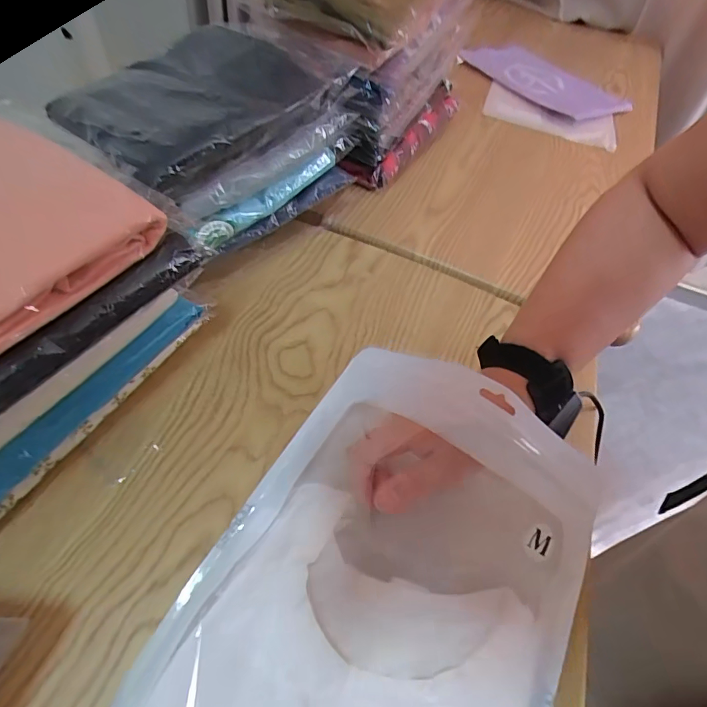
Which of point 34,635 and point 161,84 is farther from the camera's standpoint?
point 161,84

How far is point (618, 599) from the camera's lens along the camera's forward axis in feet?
1.704

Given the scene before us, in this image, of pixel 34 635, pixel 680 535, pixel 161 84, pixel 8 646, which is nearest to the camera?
pixel 8 646

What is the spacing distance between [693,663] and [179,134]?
0.665 m

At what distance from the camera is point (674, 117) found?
122.7 centimetres

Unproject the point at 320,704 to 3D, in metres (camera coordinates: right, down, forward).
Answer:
(-0.018, 0.197, 0.251)

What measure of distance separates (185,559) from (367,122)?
1.597 ft

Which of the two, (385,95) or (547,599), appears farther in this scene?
(385,95)

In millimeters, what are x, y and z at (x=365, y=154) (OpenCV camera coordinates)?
(15, -250, 561)

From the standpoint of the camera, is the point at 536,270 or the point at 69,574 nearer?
the point at 69,574

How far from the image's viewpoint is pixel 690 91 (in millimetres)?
1205

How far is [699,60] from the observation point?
3.885ft

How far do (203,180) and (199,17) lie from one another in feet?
4.643

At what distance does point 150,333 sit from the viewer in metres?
0.354

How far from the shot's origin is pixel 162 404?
0.376 metres

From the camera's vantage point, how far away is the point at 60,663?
0.882 ft

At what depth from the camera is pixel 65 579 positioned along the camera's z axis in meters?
0.293

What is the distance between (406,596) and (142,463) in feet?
0.714

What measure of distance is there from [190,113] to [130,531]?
335 mm

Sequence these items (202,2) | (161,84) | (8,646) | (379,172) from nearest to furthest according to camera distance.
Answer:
(8,646), (161,84), (379,172), (202,2)

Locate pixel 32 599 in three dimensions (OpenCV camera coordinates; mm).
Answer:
(-204, 156, 285)

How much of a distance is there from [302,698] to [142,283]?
27.4 centimetres

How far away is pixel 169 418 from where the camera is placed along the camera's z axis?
0.370 m
